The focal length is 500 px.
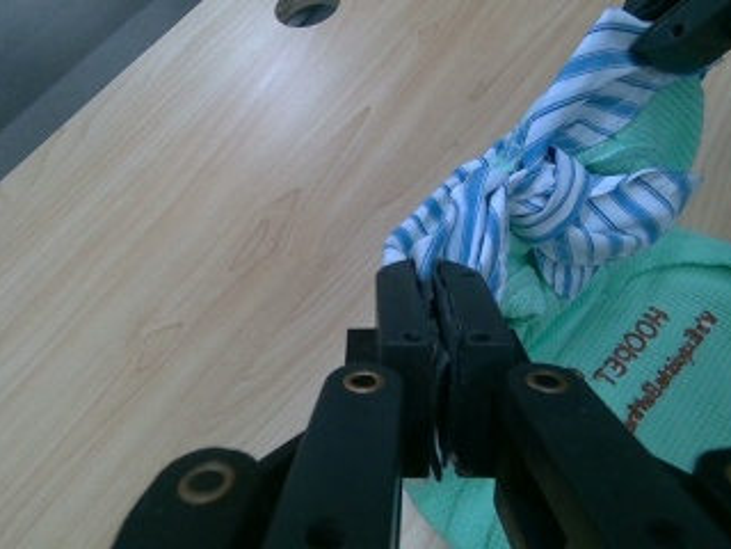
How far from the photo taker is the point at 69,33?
1.31m

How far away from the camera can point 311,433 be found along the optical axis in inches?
2.46

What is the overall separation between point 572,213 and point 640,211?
0.094 feet

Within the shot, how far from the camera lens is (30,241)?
0.30 metres

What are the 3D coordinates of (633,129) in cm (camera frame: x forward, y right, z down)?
(14.2, 7.8, -4.2)

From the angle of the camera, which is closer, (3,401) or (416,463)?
(416,463)

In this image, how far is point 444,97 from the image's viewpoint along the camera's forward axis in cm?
30.1

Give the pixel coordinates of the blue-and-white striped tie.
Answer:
(560,195)

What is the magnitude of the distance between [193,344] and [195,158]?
0.403 feet

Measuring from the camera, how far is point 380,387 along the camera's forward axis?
7.2 centimetres

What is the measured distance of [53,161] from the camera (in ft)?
1.08

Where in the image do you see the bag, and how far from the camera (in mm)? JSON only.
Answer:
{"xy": [711, 367], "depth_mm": 206}

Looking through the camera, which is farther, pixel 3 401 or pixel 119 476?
pixel 3 401

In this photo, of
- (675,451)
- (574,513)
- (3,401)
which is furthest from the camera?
(3,401)

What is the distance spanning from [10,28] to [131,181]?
4.862 feet

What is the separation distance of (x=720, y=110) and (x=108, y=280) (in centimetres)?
35.2

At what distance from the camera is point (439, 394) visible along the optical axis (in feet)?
0.28

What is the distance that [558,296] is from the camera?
0.15 meters

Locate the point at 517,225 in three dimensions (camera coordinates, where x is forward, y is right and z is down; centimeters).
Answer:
(13.0, 4.0, -1.3)
